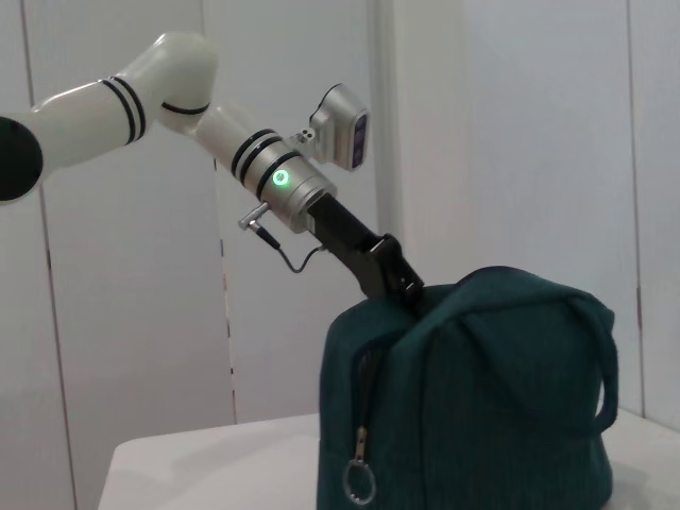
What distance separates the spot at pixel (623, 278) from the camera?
719 mm.
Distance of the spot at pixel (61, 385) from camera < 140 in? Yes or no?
Yes.
